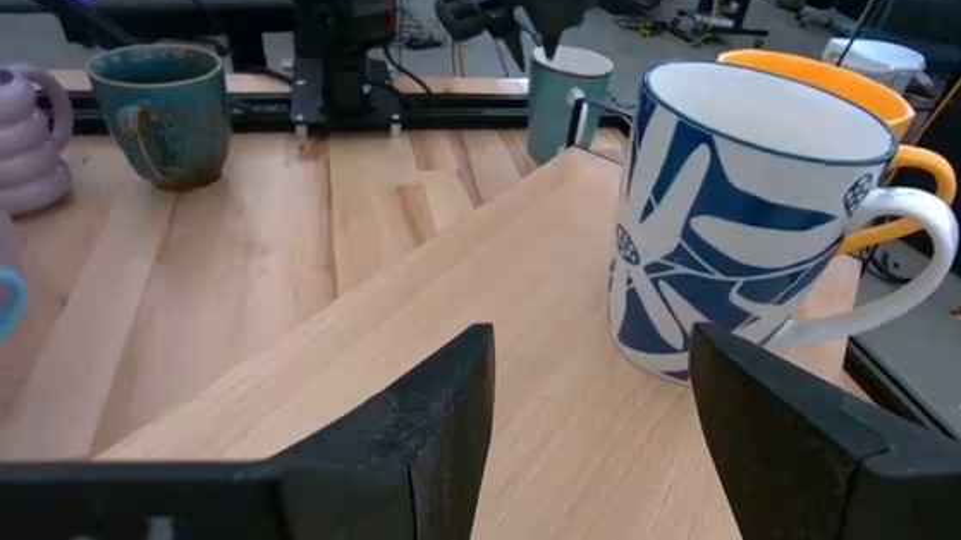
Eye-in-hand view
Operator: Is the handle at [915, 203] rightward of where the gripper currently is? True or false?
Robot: True.
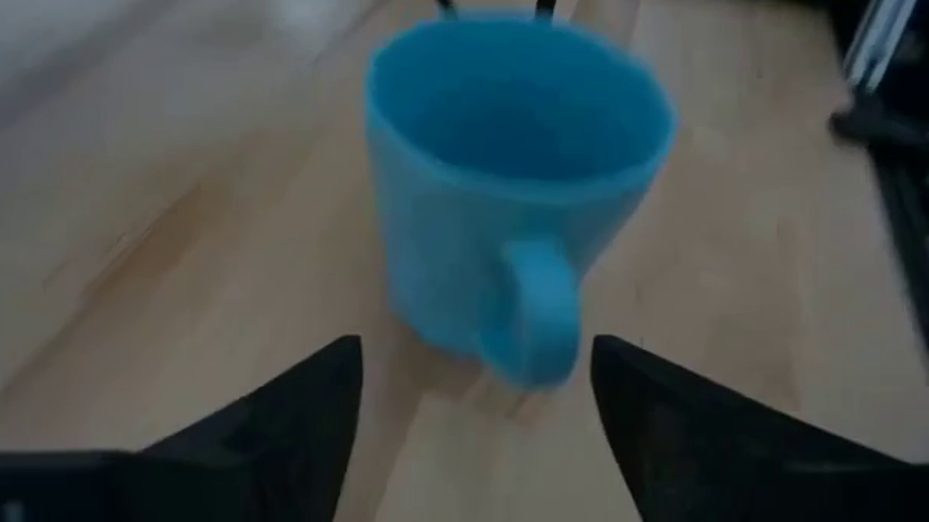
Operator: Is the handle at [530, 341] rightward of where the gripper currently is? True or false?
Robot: True.
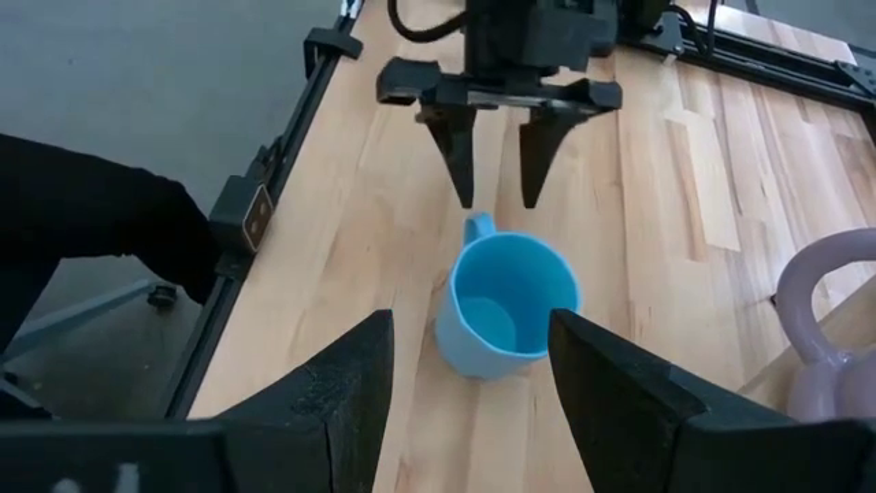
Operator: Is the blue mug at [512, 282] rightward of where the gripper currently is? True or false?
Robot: True.
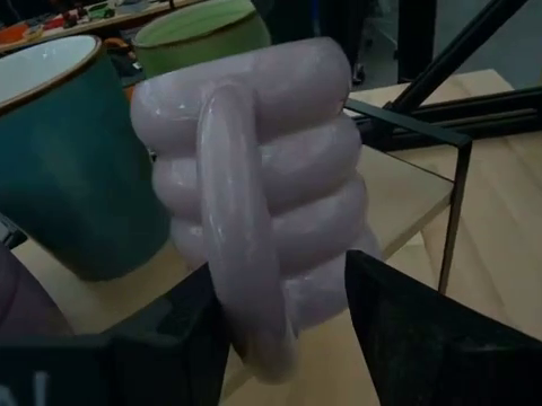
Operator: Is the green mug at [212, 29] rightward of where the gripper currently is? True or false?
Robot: False.
